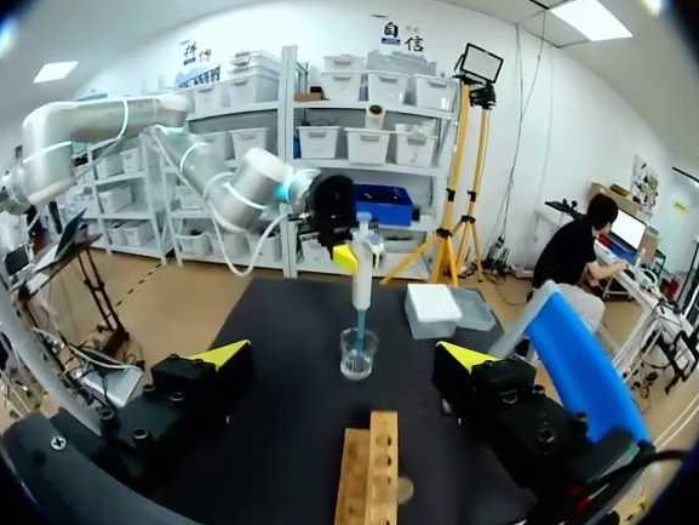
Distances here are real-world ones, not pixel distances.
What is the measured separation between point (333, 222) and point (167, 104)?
552 mm

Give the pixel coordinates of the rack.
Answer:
(367, 483)

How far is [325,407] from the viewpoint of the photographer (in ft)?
1.273

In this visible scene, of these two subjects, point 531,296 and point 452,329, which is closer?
point 452,329

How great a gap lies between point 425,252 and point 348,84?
5.051ft

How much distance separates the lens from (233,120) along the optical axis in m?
1.902

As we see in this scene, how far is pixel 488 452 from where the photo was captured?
289mm

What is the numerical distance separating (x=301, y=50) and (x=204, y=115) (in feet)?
3.304

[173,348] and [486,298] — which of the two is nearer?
[173,348]

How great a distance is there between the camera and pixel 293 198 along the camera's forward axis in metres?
0.480

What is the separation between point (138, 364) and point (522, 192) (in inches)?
138.10

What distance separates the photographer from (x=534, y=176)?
6.581 ft

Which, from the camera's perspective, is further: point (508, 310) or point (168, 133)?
point (508, 310)

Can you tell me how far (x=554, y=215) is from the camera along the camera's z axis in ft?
5.359

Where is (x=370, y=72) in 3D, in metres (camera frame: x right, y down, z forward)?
(0.141, -1.246, 1.338)

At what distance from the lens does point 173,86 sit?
170.7cm

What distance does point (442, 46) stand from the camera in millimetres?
1524

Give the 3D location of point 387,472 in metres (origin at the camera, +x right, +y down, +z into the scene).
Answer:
(0.045, 0.247, 0.223)
